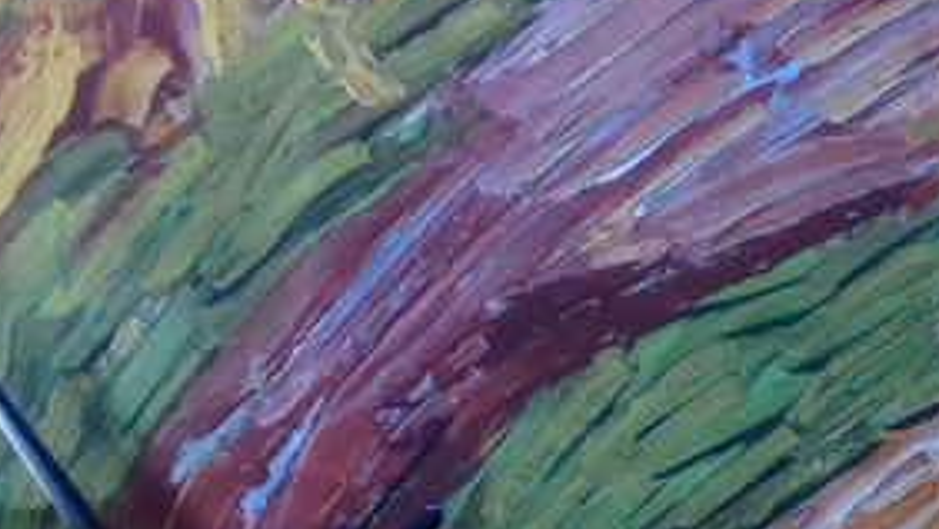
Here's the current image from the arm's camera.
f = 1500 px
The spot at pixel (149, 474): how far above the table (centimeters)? 0.0
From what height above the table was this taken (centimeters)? 42.2
